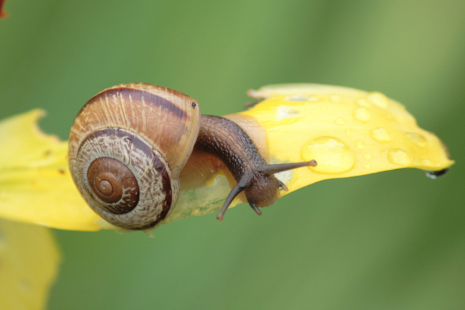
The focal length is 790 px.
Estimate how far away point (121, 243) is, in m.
0.129
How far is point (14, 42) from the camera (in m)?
0.129
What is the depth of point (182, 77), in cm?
12.3
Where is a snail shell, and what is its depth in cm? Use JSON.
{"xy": [132, 152], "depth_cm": 10.4}
